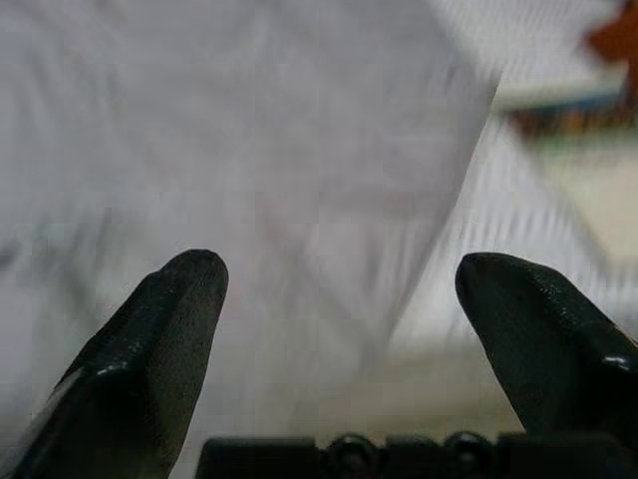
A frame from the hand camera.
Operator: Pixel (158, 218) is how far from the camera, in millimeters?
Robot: Approx. 337 millimeters.
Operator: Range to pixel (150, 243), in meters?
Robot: Approx. 0.322 meters.
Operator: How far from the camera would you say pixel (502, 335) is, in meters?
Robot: Approx. 0.085 meters.
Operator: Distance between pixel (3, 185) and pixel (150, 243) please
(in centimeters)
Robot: Approx. 14.3 centimeters.
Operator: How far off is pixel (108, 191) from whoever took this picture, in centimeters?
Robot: Approx. 35.1 centimeters.
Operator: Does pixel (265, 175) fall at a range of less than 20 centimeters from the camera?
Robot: No.
